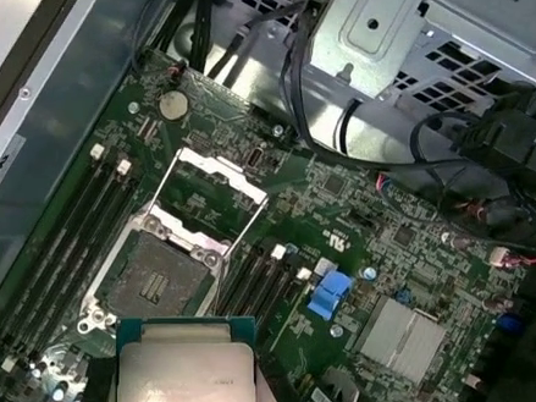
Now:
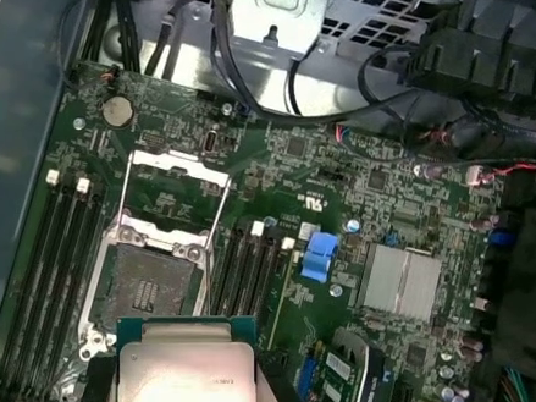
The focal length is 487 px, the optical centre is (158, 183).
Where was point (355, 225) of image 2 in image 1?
[372, 273]
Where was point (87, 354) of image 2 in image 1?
[84, 327]
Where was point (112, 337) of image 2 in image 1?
[113, 319]
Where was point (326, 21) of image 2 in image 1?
[399, 72]
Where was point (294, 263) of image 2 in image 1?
[304, 294]
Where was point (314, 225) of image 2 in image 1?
[332, 263]
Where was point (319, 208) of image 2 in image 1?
[341, 248]
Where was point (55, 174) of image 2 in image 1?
[100, 149]
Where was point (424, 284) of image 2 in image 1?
[423, 347]
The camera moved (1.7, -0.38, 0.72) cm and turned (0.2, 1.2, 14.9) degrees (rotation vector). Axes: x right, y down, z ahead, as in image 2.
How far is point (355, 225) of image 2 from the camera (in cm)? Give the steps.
Match in image 1: (372, 273)
Lens distortion: small
Without the rotation = (372, 273) rotated by (-0.2, -1.2, -14.9) degrees = (376, 218)
Parallax in x = 376 - 355 = 21 px
Pixels from centre = 376 - 158 = 218 px
Depth = (focal length * move right - pixels from centre * move ahead) / parallax = (487 * 1.7 - 218 * 0.72) / 21 = (827.9 - 156.96) / 21 = 670.94 / 21 = 31.9 cm
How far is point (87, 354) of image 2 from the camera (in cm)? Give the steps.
Match in image 1: (84, 327)
Lens distortion: small
Without the rotation = (84, 327) rotated by (-0.2, -1.2, -14.9) degrees = (114, 345)
Parallax in x = 114 - 87 = 27 px
Pixels from centre = 114 - 158 = -44 px
Depth = (focal length * move right - pixels from centre * move ahead) / parallax = (487 * 1.7 - (-44) * 0.72) / 27 = (827.9 - (-31.68)) / 27 = 859.58 / 27 = 31.8 cm
